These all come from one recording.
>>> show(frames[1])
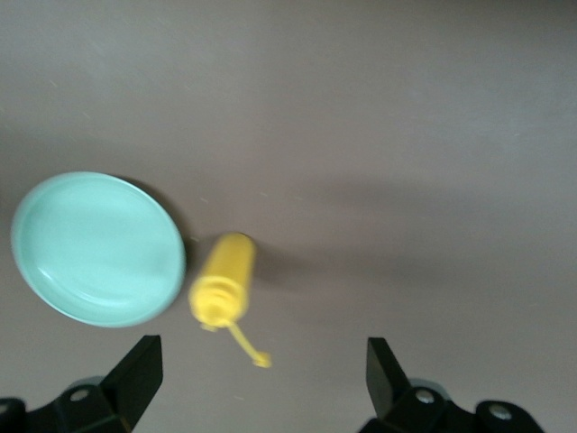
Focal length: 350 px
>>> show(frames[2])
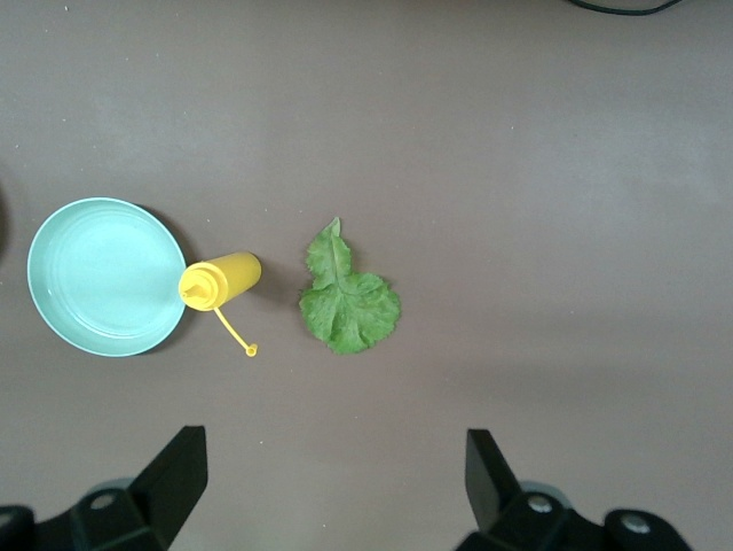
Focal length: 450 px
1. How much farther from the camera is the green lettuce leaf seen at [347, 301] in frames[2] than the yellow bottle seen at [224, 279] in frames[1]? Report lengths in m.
0.244 m
